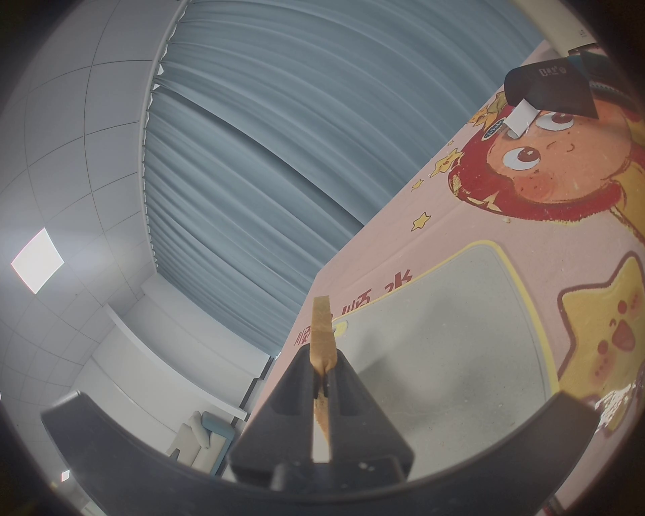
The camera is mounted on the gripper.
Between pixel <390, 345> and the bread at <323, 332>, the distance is 0.095 meters.
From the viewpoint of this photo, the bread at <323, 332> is 0.089 meters away.
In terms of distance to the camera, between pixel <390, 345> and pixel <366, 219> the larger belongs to pixel <366, 219>.
